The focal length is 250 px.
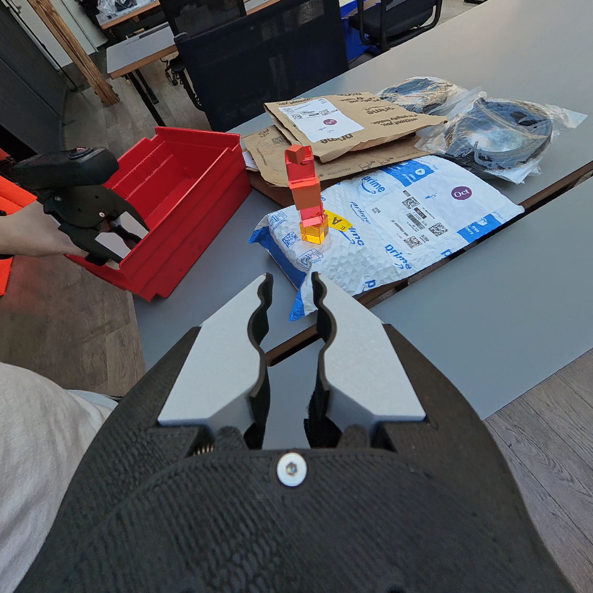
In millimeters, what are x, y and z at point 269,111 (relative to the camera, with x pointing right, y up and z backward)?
(-53, 362, -486)

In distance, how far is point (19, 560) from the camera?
0.612ft

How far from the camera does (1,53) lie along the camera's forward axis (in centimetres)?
300.6

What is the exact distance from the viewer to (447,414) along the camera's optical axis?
6.4cm

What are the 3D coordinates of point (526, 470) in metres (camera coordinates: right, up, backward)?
(0.782, -0.592, -0.847)

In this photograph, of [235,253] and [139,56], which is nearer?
[235,253]

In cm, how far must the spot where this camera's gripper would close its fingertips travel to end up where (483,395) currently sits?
24.6

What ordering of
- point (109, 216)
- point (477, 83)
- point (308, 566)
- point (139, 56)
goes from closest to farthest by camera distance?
1. point (308, 566)
2. point (109, 216)
3. point (477, 83)
4. point (139, 56)

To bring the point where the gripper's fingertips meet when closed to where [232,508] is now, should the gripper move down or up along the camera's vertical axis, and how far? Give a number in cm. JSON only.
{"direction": "down", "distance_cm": 5.1}

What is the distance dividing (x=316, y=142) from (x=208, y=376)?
17.50 inches

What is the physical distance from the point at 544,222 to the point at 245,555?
1.546 ft

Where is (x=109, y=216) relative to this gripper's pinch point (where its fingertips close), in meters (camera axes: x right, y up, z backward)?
(-0.253, 0.095, -0.186)

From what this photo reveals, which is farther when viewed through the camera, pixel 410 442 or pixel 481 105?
pixel 481 105

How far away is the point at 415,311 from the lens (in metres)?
0.311

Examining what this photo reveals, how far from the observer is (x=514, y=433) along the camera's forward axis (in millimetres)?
901

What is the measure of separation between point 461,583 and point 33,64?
6266 mm

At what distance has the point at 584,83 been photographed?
44.9 centimetres

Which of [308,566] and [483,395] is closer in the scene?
[308,566]

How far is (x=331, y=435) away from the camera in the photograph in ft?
0.848

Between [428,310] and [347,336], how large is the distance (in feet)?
0.863

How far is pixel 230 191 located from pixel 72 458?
407 millimetres

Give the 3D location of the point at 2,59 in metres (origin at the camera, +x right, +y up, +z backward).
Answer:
(-3.502, 2.831, -2.968)

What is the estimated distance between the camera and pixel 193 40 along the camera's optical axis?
0.628 meters

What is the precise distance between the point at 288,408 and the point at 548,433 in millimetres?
1138

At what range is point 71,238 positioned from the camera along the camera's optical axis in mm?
297

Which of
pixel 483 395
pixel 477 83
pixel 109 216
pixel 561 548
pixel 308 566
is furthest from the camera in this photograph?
pixel 561 548

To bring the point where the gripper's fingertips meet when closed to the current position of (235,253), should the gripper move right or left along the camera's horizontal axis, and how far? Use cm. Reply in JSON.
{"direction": "left", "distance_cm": 10.2}
